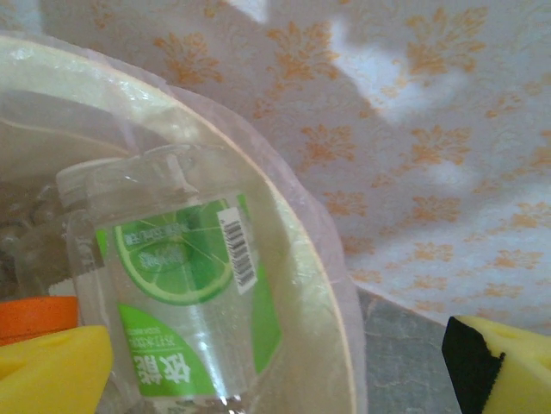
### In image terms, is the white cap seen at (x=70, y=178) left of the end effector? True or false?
true

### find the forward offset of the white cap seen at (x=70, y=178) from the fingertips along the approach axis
9.0 cm in the pointing direction.

